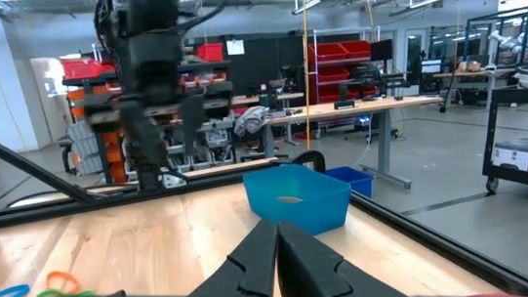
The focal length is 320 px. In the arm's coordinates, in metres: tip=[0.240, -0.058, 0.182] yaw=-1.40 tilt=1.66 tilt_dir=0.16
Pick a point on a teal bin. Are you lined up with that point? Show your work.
Teal bin: at (300, 208)
Going straight down, the gripper lands: below the image
Gap right in the image: about 0.062 m
Gap up in the image: about 0.344 m
Image right, in the arm's axes = (cos(yaw), sin(yaw)) = (cos(-1.40), sin(-1.40)) = (0.170, -0.985)
Image up, in the arm's axes = (-sin(yaw), cos(yaw)) = (0.985, 0.170)
Move = gap right * image right + gap up * image up = 0.062 * (0.170, -0.985) + 0.344 * (0.985, 0.170) = (0.349, -0.003) m
New position = tip + move = (0.240, -0.058) + (0.349, -0.003) = (0.589, -0.061) m
Distance to move = sqrt(0.349^2 + (-0.003)^2) = 0.349 m
Lined up (within 0.02 m)? 0.349 >= 0.02, so no
